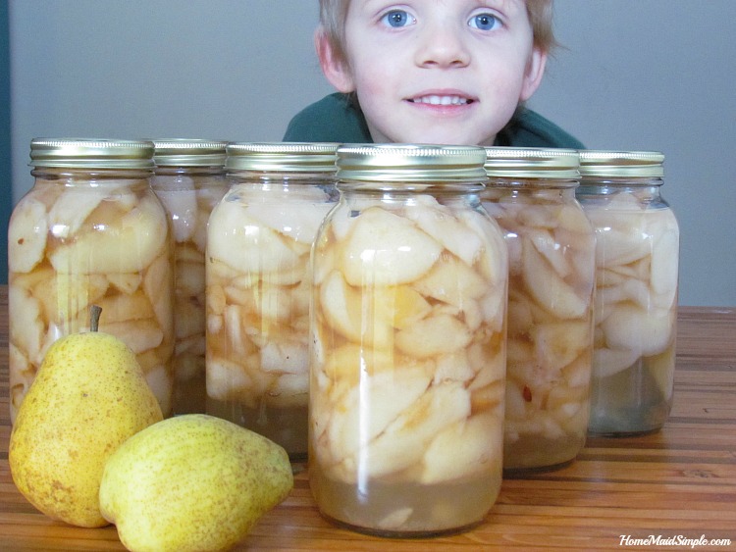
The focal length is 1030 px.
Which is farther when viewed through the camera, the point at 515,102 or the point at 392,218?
the point at 515,102

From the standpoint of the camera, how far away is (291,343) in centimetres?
72

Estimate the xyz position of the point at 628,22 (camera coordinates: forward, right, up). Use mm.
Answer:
(2666, 672, 655)

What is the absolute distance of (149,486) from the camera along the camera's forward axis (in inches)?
21.9

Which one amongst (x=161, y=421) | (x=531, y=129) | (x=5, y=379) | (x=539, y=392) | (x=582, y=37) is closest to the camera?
(x=161, y=421)

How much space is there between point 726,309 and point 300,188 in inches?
33.9

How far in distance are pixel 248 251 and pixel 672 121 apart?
2234 mm

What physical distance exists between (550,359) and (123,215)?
0.32m

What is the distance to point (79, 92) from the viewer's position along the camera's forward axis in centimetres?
269

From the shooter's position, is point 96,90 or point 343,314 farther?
point 96,90

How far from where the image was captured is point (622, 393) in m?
0.82

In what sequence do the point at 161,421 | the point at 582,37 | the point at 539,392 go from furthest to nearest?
the point at 582,37
the point at 539,392
the point at 161,421

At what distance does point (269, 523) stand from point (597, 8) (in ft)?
7.52

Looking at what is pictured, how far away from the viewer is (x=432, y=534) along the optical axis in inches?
24.1

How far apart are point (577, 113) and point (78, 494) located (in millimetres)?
2294

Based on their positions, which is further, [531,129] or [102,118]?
[102,118]

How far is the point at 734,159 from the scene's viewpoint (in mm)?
2746

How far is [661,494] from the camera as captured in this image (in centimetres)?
68

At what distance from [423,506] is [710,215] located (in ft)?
7.72

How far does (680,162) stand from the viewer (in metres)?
2.74

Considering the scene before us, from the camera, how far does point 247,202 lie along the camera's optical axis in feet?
2.37

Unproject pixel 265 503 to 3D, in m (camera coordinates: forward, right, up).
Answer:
(0.59, -0.06, -0.13)

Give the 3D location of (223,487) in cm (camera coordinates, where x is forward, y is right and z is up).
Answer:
(57, -8, -12)
